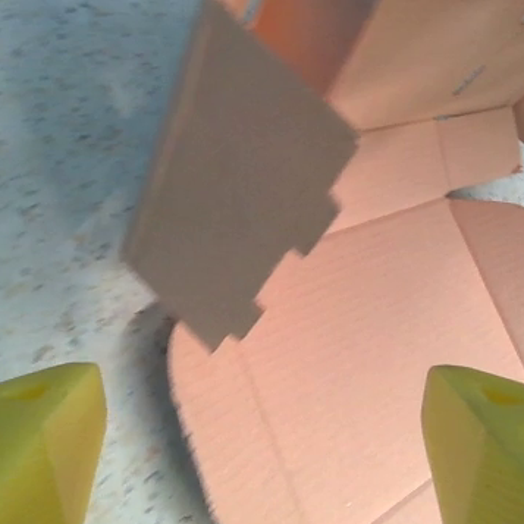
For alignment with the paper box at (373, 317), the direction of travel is right.
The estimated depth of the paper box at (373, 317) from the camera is 230 mm.
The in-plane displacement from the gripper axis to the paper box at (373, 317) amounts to 44 mm to the right and 80 mm down.
